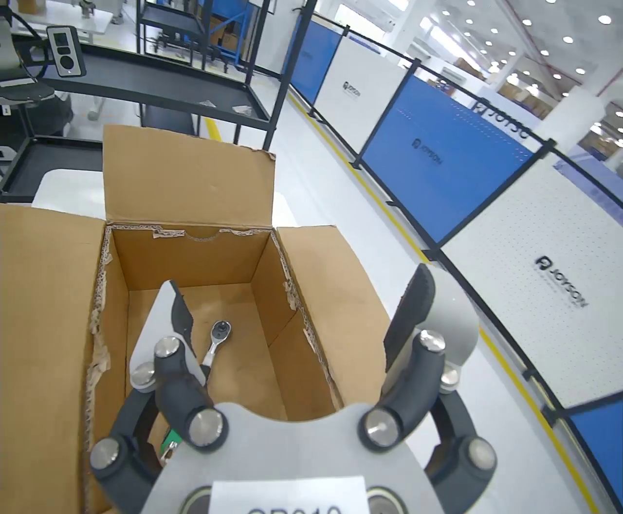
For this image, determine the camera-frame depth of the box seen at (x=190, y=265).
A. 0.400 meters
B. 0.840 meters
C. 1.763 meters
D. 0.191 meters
A

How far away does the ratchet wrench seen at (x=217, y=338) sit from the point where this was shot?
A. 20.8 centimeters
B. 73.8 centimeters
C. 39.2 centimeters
C

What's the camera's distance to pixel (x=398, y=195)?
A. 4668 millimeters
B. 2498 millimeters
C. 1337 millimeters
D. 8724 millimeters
B

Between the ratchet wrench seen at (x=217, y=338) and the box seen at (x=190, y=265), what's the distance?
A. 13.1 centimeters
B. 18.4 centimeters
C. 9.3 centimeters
A

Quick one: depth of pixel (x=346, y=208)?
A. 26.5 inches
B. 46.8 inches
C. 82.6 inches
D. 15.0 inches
C

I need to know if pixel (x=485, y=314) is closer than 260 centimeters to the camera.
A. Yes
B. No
A

